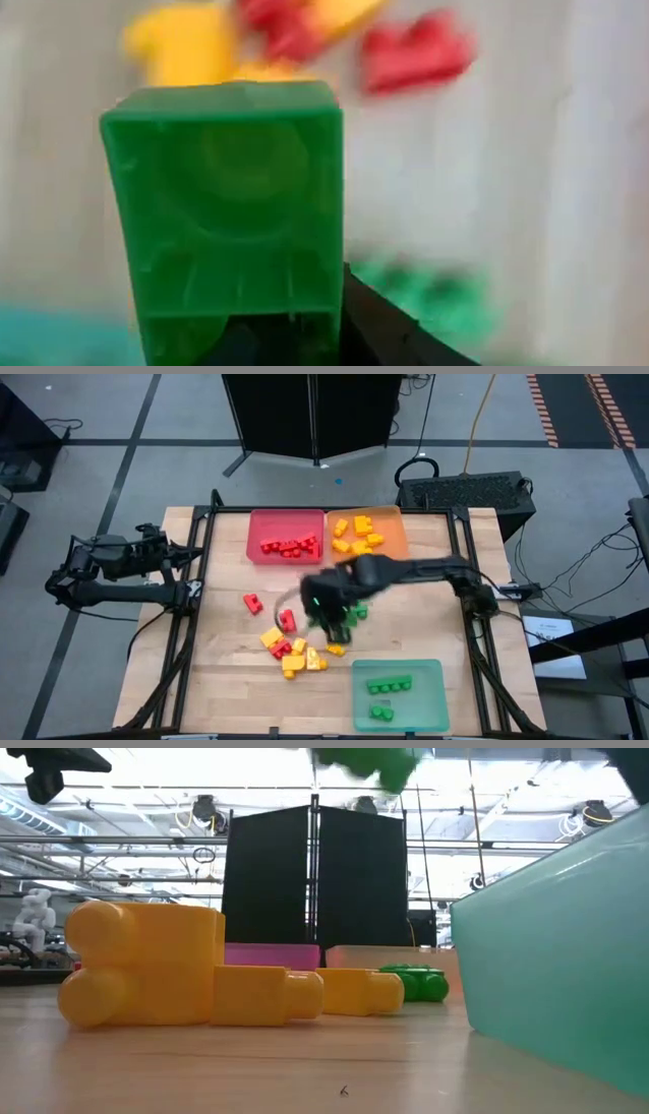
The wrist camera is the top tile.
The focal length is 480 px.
Query: What's the distance from my viewpoint to the green studded plastic brick at (225, 219)? In millimeters, please.
Result: 73 mm
Query: Estimate the real-world distance between the green studded plastic brick at (225, 219) and the spot at pixel (427, 270). In millimeters, please.
Result: 273 mm
Query: How far off is the spot at pixel (508, 50) from whoever took this picture? In millimeters, please.
Result: 334 mm
Query: how far apart the spot at pixel (508, 50) and the spot at pixel (116, 353)
In millimeters, please.
Result: 340 mm
Query: How far from the camera would you say the spot at pixel (571, 287) is? In millimeters, please.
Result: 330 mm
